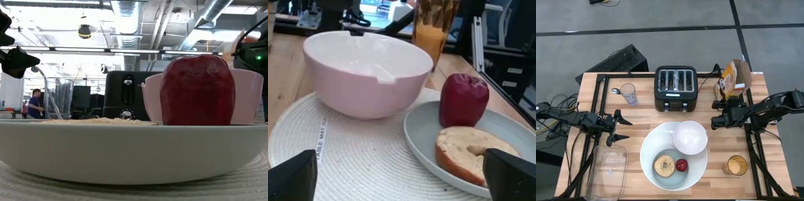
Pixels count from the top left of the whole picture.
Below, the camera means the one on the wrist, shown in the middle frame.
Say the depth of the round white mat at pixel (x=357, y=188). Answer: About 11.3 in.
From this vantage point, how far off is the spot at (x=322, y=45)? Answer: About 16.4 in.
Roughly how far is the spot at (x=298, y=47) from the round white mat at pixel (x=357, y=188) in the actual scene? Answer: About 17.5 in.
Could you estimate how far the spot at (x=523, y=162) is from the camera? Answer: About 3.7 in.
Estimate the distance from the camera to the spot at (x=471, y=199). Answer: About 12.1 in.
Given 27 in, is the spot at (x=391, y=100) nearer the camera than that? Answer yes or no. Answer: Yes.
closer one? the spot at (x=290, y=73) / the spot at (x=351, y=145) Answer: The spot at (x=351, y=145).
